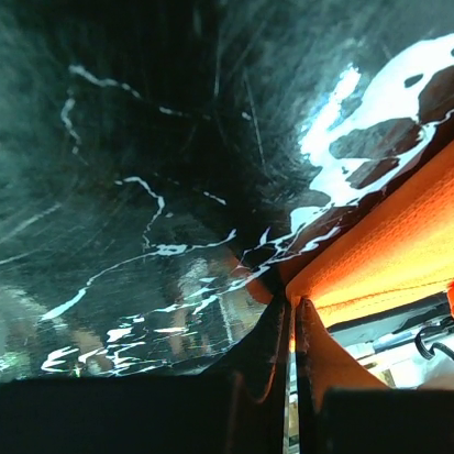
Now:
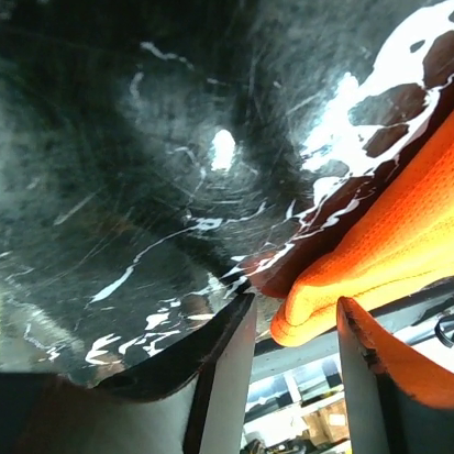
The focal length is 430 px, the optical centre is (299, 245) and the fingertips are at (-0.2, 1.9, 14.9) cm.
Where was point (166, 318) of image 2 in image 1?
[129, 332]
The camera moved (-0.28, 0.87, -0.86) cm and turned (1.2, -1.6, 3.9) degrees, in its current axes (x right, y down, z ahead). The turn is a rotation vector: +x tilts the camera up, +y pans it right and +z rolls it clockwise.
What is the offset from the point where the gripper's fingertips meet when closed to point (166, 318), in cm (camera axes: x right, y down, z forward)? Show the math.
Same point in image 1: (129, 332)
Lens distortion: small
Without the rotation = (129, 332) rotated by (-1.2, 1.6, -3.9) degrees = (149, 351)
Shift in y = 351 - 318 = 33 px
Pixels from centre = 351 - 245 = 106 px
Depth = (focal length * move down - pixels from centre * move ahead) / shift = (430 * 0.87 - 106 * (-0.86)) / 33 = (374.1 - (-91.16)) / 33 = 465.26 / 33 = 14.1 cm
Right of the camera = (x - centre x) * depth / focal length = (166 - 299) * 14.1 / 430 = -4.4 cm
Down from the camera = (y - centre y) * depth / focal length = (318 - 245) * 14.1 / 430 = 2.4 cm
From the fingertips = (right, down, depth) - fingertips = (-4.4, 2.4, 14.1) - (-0.2, 1.9, 14.9) = (-4.2, 0.5, -0.8) cm
Is that point where the fingertips would close? maybe
